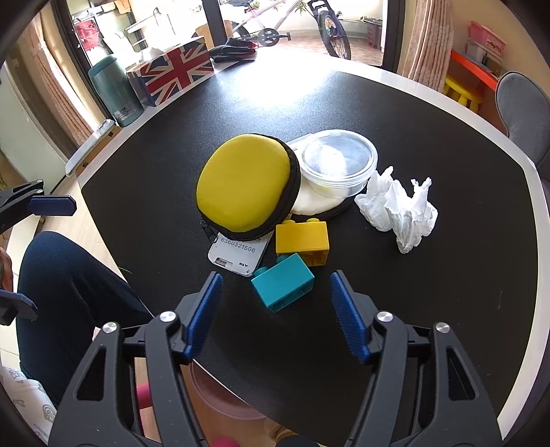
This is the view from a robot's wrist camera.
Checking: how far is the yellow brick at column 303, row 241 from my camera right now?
0.123 meters, roughly.
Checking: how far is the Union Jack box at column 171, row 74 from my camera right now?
0.306 meters, roughly.
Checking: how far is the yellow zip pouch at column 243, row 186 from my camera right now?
0.131 meters, roughly.
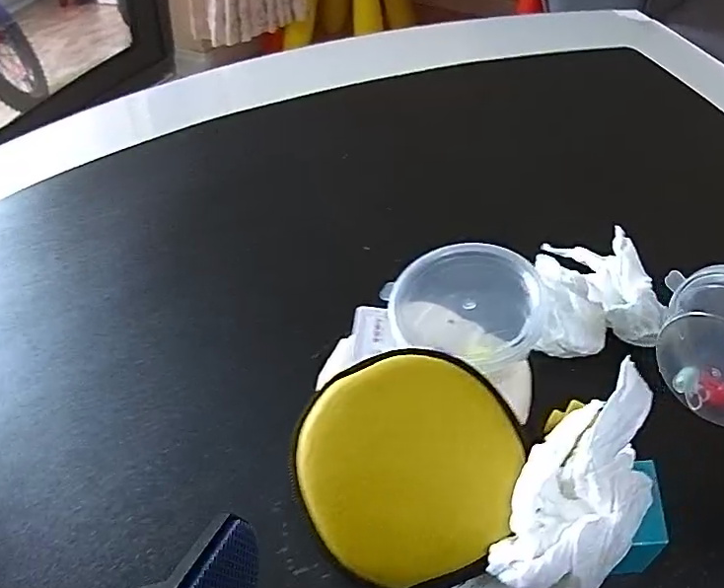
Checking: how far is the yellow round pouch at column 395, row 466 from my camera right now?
0.175 meters, roughly.
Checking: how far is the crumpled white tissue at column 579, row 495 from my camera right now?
0.150 meters, roughly.
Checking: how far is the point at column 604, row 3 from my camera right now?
0.592 meters, roughly.
